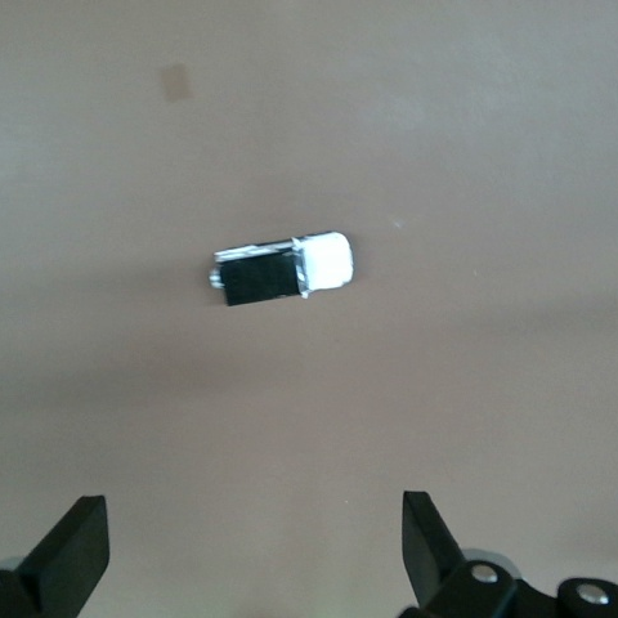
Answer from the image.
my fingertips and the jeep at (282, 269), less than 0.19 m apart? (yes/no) no
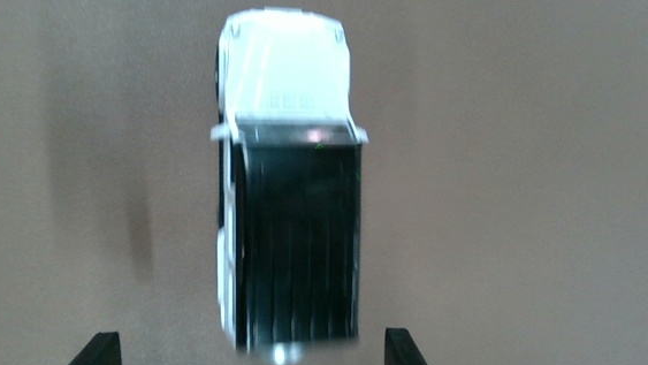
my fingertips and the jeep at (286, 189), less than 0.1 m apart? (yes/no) yes
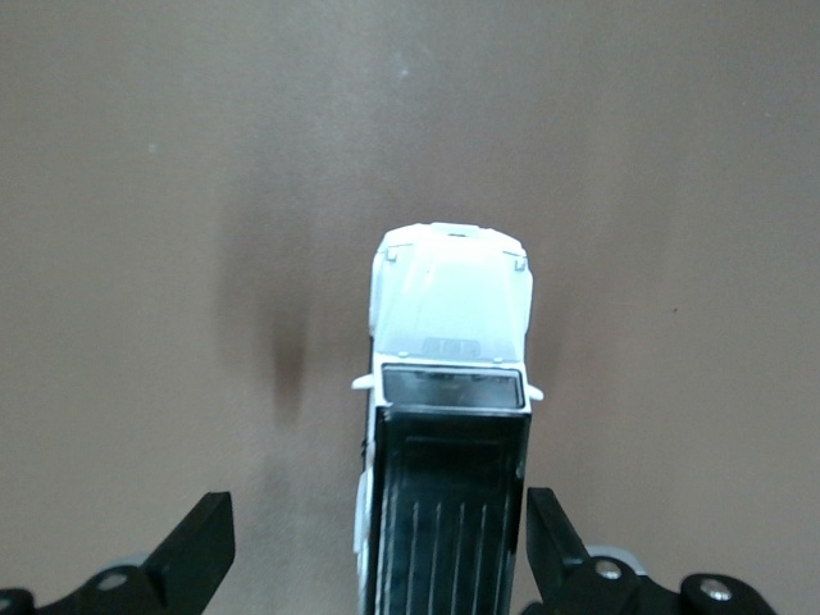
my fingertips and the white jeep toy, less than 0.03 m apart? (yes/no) no
